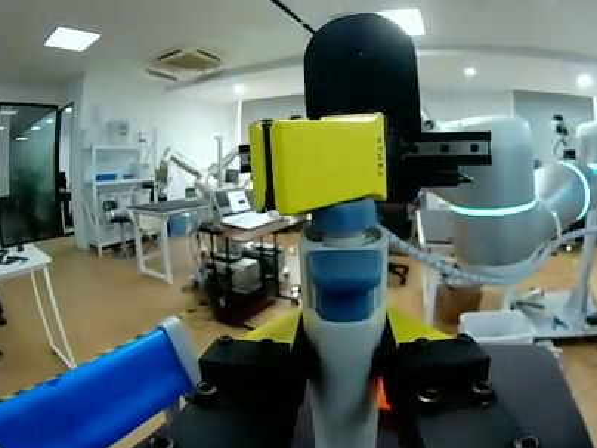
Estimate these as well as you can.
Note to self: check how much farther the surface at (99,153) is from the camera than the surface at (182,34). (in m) 1.09
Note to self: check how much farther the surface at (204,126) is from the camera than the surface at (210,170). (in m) 2.48
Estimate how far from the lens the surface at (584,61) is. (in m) 2.17
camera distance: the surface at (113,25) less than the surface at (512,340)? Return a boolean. false
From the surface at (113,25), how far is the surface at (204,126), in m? 3.41
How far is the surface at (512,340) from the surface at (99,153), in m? 5.15
